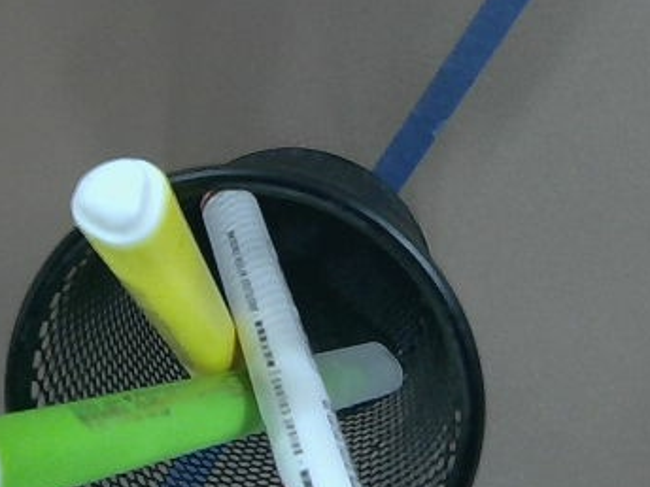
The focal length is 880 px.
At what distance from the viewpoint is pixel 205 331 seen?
0.179m

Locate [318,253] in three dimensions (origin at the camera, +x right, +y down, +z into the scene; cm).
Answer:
(-0.2, 0.3, 25.3)

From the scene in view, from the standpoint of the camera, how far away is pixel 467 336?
161 mm

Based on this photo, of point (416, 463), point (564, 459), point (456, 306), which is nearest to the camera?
point (456, 306)

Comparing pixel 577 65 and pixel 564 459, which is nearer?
pixel 577 65

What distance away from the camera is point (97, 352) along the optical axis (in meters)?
0.196

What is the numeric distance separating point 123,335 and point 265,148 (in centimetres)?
7.2

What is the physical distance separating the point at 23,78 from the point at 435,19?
12.1cm

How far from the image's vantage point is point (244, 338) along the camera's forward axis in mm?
192

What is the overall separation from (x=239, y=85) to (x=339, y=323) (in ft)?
0.245

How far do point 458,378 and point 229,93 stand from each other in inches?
4.77

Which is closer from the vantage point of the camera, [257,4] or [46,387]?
[46,387]

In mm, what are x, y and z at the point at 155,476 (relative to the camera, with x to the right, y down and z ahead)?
(-40, 56, 213)

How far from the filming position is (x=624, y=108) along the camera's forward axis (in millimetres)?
244

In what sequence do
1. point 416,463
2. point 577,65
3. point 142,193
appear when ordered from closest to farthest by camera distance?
point 142,193 < point 416,463 < point 577,65

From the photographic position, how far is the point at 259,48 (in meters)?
0.247

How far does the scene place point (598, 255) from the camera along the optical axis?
0.827 feet

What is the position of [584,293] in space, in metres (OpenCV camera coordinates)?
(0.074, 0.014, 0.255)

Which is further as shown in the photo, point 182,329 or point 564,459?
point 564,459

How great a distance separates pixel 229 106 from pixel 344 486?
12.3 cm

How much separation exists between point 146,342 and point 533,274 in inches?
4.36

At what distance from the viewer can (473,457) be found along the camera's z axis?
0.547 feet

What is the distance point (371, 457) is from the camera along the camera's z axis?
217 mm
